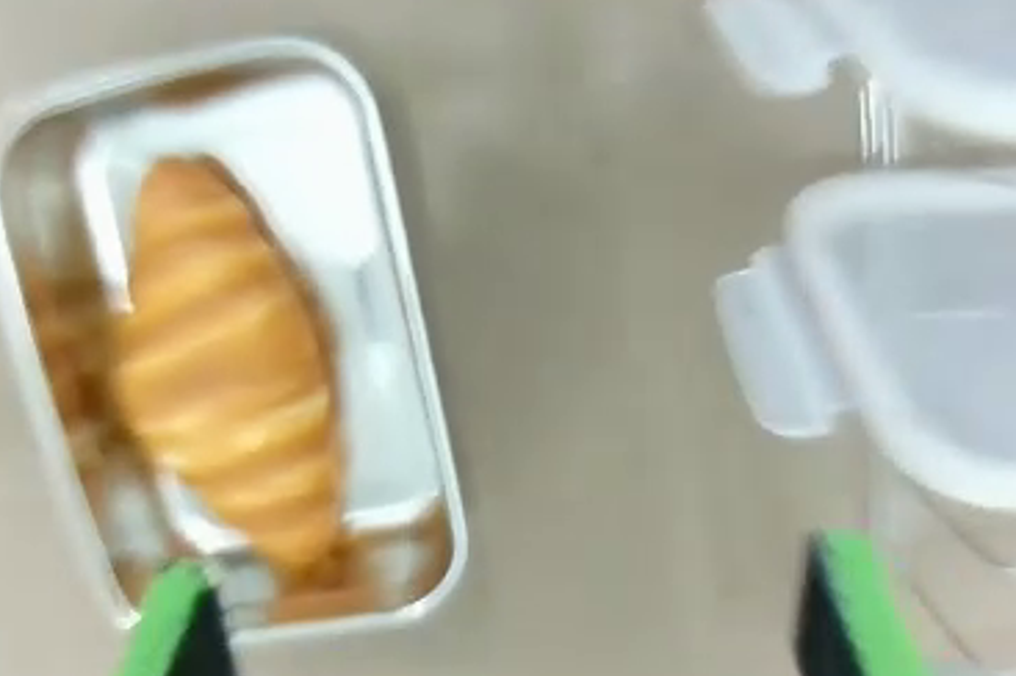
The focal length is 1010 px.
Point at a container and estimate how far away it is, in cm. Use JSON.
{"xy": [278, 109], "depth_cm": 32.6}
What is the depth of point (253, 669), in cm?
38.8
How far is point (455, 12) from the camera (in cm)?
31.6
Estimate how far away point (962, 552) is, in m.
0.366
